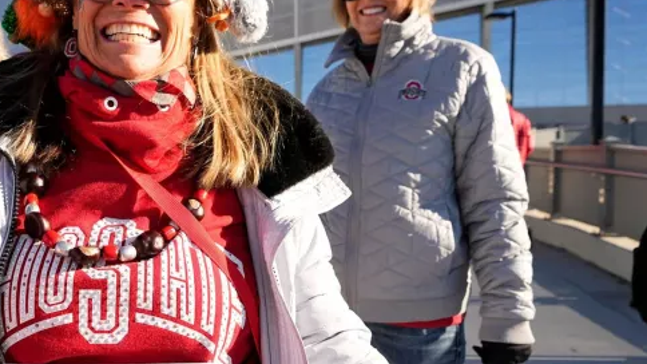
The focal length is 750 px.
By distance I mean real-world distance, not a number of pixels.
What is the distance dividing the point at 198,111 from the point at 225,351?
0.51m

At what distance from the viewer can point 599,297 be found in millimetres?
7302

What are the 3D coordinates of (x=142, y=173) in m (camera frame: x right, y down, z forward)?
(-0.36, -0.02, 1.46)

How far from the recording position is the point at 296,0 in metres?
24.7

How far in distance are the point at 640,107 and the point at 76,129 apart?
25.8 meters

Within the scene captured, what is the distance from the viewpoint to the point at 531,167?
12.7 metres

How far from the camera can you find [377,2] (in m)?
2.74

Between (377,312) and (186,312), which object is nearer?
(186,312)

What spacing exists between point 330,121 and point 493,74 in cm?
57

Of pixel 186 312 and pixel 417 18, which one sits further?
pixel 417 18

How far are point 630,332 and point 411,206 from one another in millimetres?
4203

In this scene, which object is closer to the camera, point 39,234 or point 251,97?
point 39,234

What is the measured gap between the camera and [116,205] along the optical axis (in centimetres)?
143

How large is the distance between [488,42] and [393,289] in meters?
23.7

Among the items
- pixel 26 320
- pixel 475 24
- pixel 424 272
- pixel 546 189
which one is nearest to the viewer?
pixel 26 320

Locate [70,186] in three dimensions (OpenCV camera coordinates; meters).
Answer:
(-0.50, 0.01, 1.44)

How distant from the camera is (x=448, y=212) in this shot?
2589mm

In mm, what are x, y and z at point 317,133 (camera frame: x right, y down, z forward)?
(-15, -100, 1573)

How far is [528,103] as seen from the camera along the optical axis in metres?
25.6

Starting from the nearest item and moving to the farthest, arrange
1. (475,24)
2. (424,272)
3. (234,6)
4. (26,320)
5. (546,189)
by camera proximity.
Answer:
(26,320) → (234,6) → (424,272) → (546,189) → (475,24)

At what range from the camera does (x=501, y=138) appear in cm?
258

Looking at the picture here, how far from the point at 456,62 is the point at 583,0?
2444 cm

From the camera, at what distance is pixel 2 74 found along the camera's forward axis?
61.6 inches
